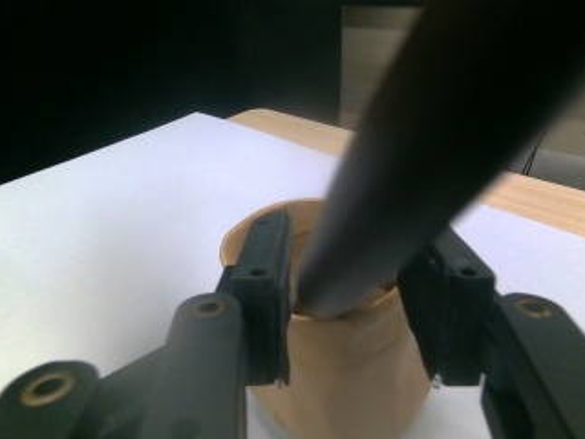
### Which one is deeper in the image, the pouch @ (x=339, y=361) or the spot at (x=507, y=412)?
pouch @ (x=339, y=361)

### Tell me how far into the scene the spot at (x=498, y=341) sits, measured from the camera. (in millimetres) Leave out the unit.
67

### Can you tell if the spot at (x=454, y=392) is more than 230 mm away from the camera? (Y/N)
N

### Find the depth of the spot at (x=474, y=300). (in millimetres) Leave out the unit.
73

### In this picture, how far from the camera is the spot at (x=41, y=216) in millimetres? Leave out the unit.
344

### Work out how far the pouch @ (x=339, y=361) is from the spot at (x=55, y=214). (in millimetres) Leave out the unit.
313

